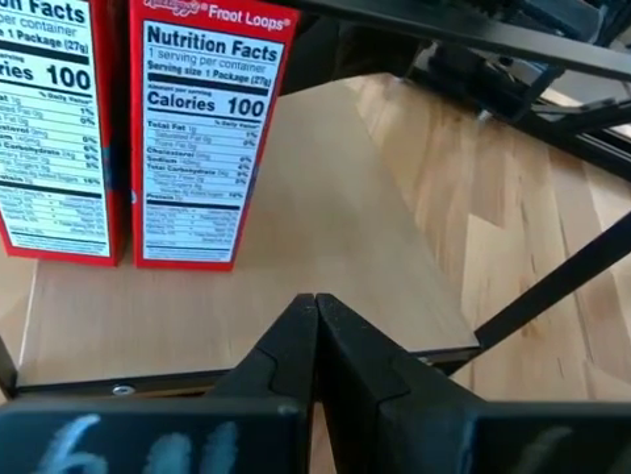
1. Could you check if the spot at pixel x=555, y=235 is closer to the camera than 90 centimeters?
yes
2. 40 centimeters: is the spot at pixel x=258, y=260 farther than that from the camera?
no
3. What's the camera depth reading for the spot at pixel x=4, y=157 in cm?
12.3 centimeters
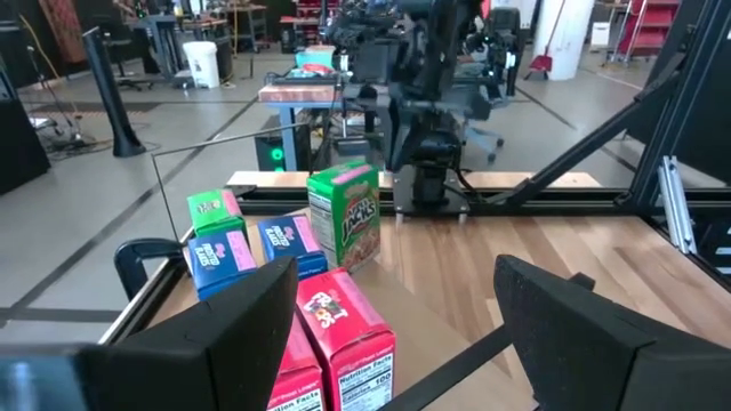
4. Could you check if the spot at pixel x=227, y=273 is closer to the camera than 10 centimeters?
no
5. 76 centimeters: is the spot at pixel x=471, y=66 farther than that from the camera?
yes
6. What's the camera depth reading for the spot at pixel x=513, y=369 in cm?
38.1 centimeters
